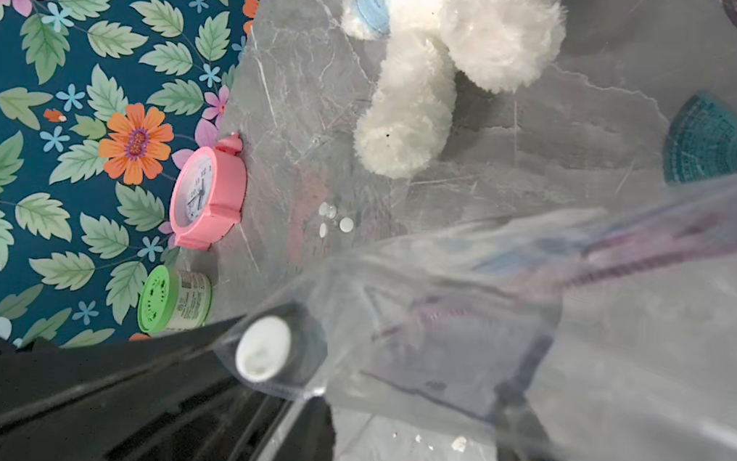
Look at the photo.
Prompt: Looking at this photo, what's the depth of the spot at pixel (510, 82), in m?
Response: 0.275 m

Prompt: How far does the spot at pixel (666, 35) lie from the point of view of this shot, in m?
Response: 0.290 m

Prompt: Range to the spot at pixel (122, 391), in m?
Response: 0.119 m

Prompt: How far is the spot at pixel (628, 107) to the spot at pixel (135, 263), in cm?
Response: 67.5 cm

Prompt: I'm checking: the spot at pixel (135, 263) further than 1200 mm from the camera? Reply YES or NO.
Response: NO

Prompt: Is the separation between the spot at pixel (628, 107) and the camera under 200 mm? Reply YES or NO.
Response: NO

